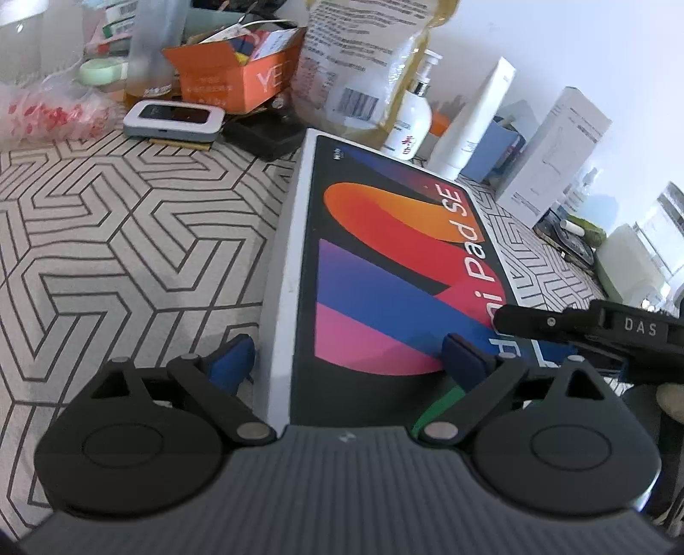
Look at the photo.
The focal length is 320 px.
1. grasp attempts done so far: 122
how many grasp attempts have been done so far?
122 grasp attempts have been done so far.
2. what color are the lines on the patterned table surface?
The lines are dark grey.
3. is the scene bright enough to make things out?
Yes, it's well lit and the main objects are easy to see.
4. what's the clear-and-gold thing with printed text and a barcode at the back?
a plastic pouch
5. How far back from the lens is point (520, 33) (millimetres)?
330
